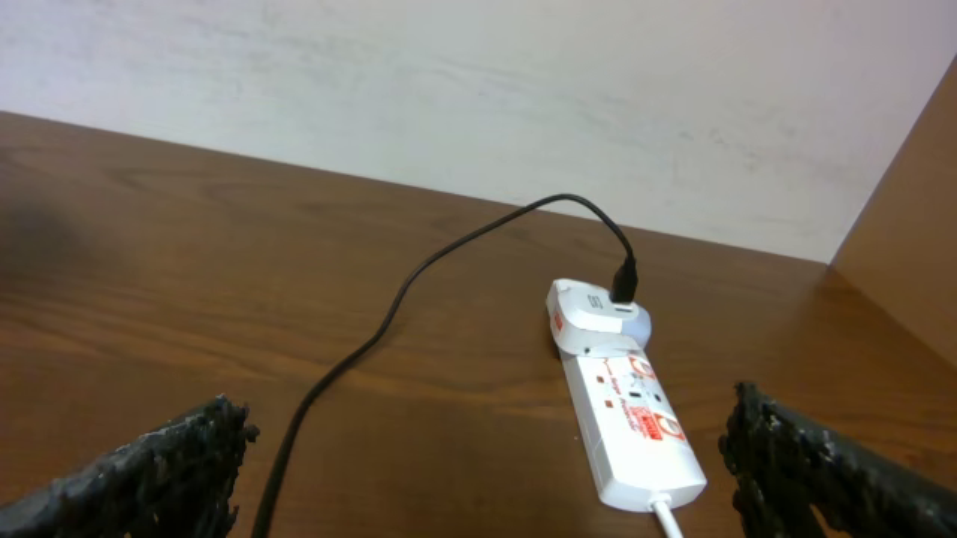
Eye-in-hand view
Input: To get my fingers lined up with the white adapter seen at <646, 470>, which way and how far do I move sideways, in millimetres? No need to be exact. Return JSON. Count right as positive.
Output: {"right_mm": 96}
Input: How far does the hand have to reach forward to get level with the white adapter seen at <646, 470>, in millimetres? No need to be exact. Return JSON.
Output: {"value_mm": 127}
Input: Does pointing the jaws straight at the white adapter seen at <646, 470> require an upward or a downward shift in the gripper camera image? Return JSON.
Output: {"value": "down"}
